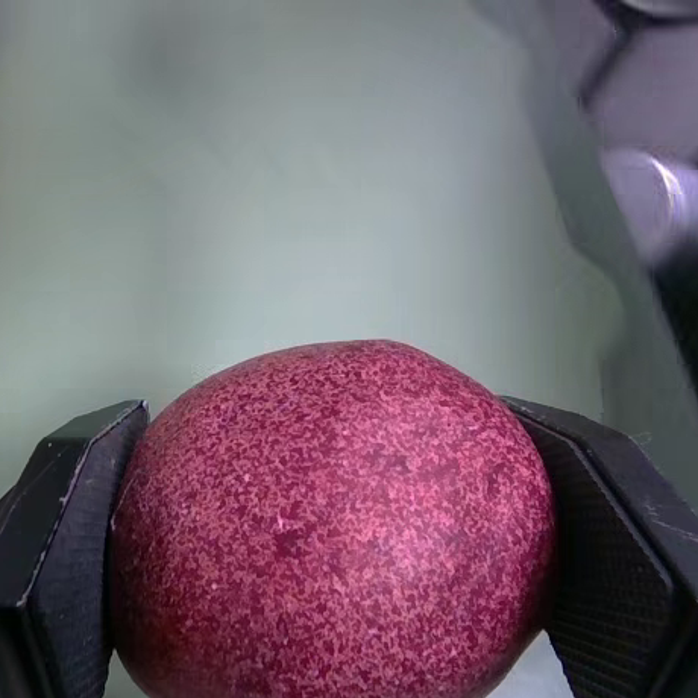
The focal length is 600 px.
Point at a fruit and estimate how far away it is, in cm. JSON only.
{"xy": [333, 531], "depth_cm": 6.3}
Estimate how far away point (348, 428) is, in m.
0.070
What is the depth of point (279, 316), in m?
0.135
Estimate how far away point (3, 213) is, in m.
0.138
